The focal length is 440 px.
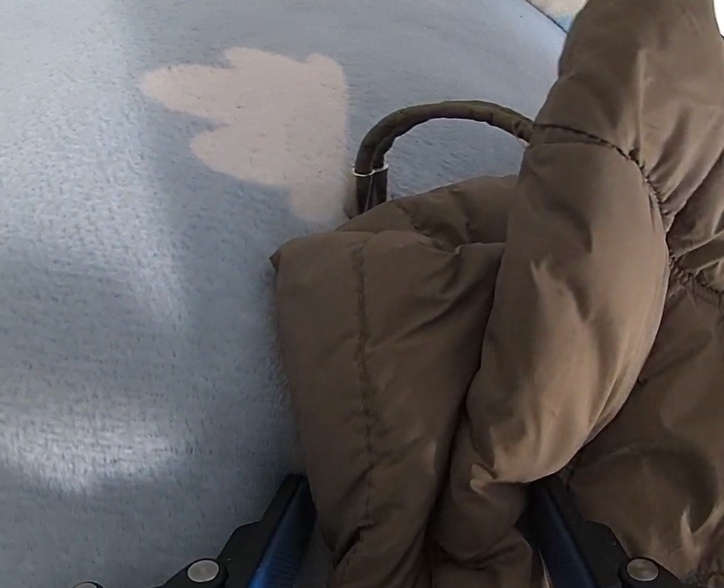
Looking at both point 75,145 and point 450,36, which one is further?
point 450,36

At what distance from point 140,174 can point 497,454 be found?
0.421 ft

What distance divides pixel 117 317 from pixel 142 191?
0.041 metres

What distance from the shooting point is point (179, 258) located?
12.2 cm

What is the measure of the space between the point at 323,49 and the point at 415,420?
17.8 cm

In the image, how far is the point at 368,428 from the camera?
8.7cm

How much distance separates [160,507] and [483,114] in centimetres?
14.5

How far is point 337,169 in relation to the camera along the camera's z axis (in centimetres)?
16.6

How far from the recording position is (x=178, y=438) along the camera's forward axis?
10.4 cm

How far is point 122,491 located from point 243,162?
10.9cm

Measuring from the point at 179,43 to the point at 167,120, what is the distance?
0.146ft

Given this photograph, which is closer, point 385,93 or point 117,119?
point 117,119

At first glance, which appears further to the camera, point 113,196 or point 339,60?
point 339,60

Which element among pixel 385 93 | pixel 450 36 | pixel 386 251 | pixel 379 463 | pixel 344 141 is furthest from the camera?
pixel 450 36

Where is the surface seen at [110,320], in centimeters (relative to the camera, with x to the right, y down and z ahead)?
(-6.9, 0.4, 10.6)

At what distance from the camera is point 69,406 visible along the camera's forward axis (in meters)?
0.093

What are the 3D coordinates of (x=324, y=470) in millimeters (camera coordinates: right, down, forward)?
(-9, 38, 89)

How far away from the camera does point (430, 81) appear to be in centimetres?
21.9

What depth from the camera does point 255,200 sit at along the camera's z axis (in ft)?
0.466

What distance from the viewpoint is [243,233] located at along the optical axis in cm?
13.6

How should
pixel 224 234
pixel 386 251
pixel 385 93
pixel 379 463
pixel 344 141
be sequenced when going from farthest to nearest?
pixel 385 93, pixel 344 141, pixel 224 234, pixel 386 251, pixel 379 463

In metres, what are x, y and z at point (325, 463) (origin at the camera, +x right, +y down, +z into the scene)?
(-0.008, 0.036, 0.090)

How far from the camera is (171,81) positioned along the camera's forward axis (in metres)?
0.140
